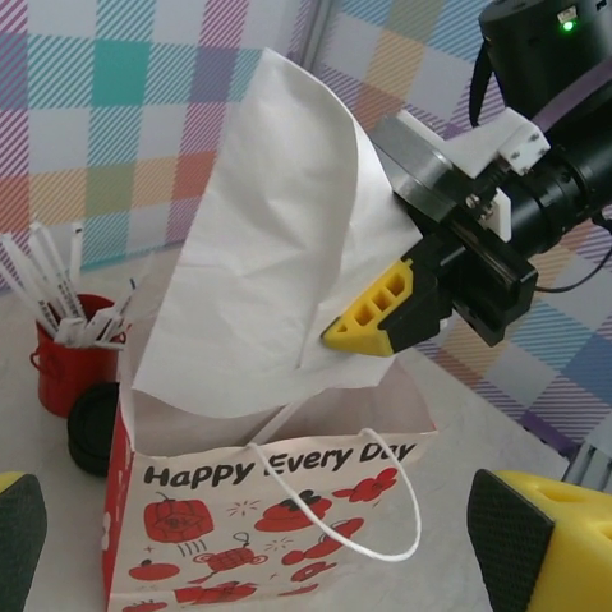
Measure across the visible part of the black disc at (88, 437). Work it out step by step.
Real span: about 9.0 cm
Edge pixels: (84, 470), (95, 384)
Apparent span = sqrt((95 - 84)^2 + (470 - 384)^2) = 87 px
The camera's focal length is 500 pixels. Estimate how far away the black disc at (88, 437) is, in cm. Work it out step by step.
Depth = focal length * real span / apparent span = 500 * 9.0 / 87 = 51.7 cm
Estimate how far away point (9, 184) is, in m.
0.665
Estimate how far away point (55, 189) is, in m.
0.719
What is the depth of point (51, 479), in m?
0.524
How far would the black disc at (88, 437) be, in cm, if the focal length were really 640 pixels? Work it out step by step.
Depth = focal length * real span / apparent span = 640 * 9.0 / 87 = 66.2 cm
